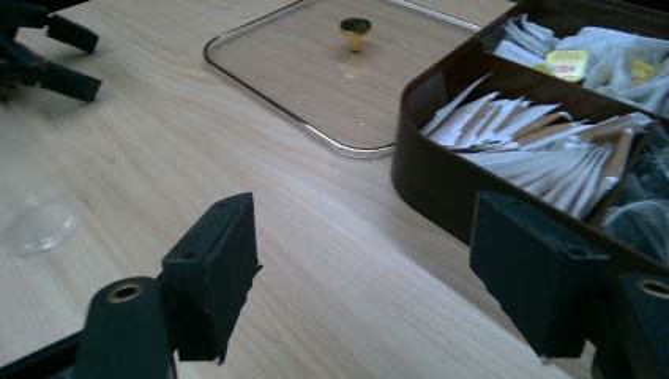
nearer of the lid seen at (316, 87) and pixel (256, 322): pixel (256, 322)
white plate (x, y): not in view
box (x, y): (426, 169)
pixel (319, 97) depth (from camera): 31.5 cm
